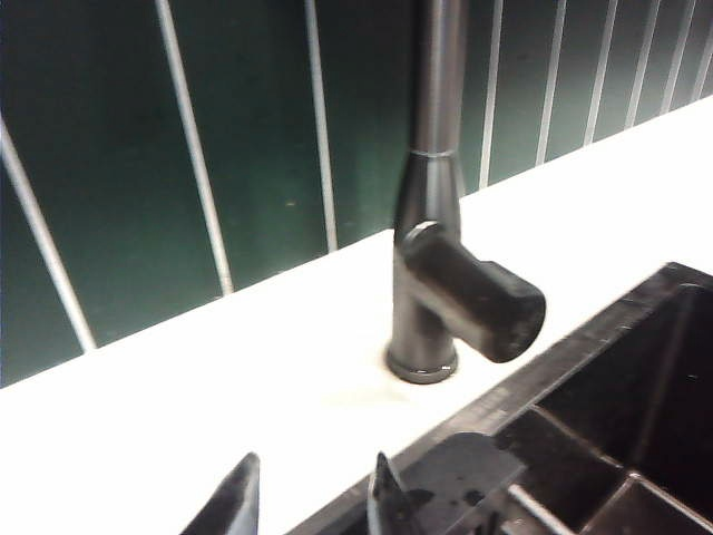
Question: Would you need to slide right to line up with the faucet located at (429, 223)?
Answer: Yes.

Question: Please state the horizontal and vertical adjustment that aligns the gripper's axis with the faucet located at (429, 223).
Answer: 4.0 cm to the right; 2.6 cm down.

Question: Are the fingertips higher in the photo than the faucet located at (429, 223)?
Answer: No.

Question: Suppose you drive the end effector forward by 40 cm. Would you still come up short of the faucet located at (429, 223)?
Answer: No.

